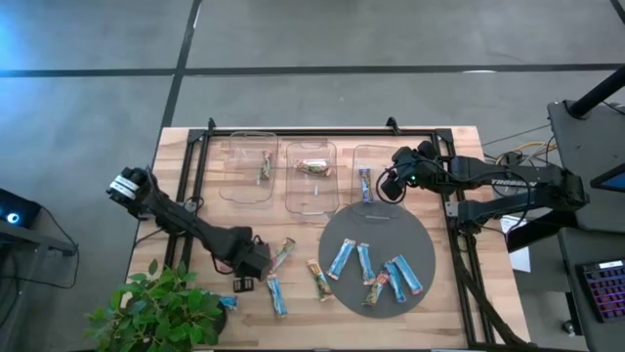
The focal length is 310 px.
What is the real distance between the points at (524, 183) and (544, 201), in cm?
11.3
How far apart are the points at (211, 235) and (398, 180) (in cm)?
50.8
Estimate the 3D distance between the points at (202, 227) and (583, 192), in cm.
85.5
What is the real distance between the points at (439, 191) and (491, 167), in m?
0.123
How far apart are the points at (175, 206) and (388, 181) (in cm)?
53.4
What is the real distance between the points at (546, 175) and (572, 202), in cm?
8.6
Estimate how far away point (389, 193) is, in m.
0.842
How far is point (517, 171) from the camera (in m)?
0.682
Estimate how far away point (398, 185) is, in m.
0.845
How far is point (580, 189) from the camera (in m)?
0.688
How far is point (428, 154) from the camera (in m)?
0.854
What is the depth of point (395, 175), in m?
0.867
